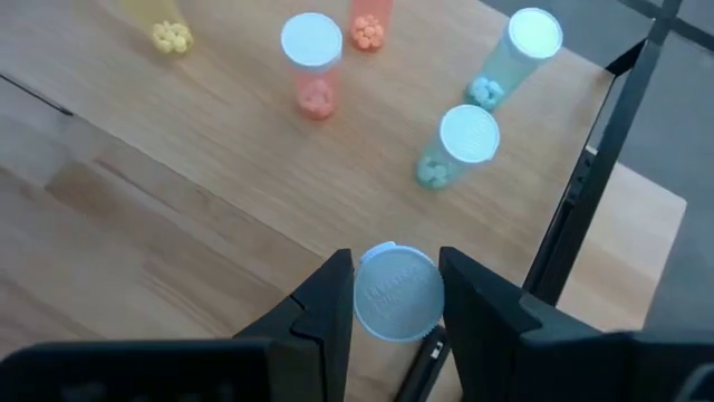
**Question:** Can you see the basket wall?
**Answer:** No

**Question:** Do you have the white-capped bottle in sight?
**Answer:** Yes

